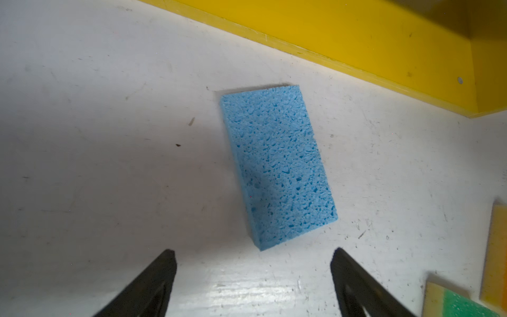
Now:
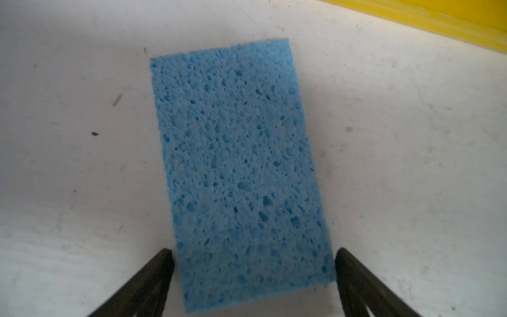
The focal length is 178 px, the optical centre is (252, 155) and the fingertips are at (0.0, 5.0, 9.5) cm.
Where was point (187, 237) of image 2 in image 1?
[257, 203]
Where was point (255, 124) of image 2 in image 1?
[287, 134]
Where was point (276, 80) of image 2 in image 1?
[295, 109]
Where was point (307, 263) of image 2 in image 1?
[323, 211]
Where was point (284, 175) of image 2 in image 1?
[306, 163]
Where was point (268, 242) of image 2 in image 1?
[302, 202]
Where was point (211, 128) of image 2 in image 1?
[263, 138]
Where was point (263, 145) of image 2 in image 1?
[292, 146]
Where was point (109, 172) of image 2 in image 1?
[192, 170]
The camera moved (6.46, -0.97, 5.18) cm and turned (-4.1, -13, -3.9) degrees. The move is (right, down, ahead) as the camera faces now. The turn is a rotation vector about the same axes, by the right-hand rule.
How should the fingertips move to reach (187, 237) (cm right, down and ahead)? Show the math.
Same point in image 1: (257, 203)
Lens distortion: small
Corrected for the turn = (257, 203) rotated by (4.1, 13, 3.9) degrees = (295, 192)
Shift in x = 295 - 187 = 108 px
Pixels from centre = 295 - 252 = 43 px
Depth = (focal length * move right - pixels from centre * move ahead) / shift = (178 * 6.46 - 43 * 5.18) / 108 = (1149.88 - 222.74) / 108 = 927.14 / 108 = 8.6 cm
Right of the camera: about -3.1 cm
Down from the camera: about 3.7 cm
Offset = (right, down, depth) - fingertips = (-3.1, 3.7, 8.6) - (0.0, 5.0, 9.5) = (-3.1, -1.3, -0.9) cm
Between the fingers? maybe
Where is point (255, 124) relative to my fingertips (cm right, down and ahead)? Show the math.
Same point in image 1: (287, 134)
Lens distortion: small
Corrected for the turn = (287, 134) rotated by (4.1, 13, 3.9) degrees = (334, 123)
Shift in x = 334 - 255 = 79 px
Pixels from centre = 334 - 252 = 82 px
Depth = (focal length * move right - pixels from centre * move ahead) / shift = (178 * 6.46 - 82 * 5.18) / 79 = (1149.88 - 424.76) / 79 = 725.12 / 79 = 9.2 cm
Right of the camera = (x - centre x) * depth / focal length = (255 - 252) * 9.2 / 178 = 0.2 cm
Down from the camera = (y - centre y) * depth / focal length = (124 - 155) * 9.2 / 178 = -1.6 cm
Offset = (right, down, depth) - fingertips = (0.2, -1.6, 9.2) - (0.0, 5.0, 9.5) = (0.2, -6.6, -0.3) cm
Between the fingers? no
